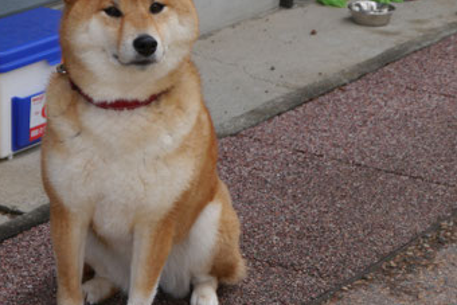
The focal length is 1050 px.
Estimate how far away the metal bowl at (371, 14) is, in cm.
585.2
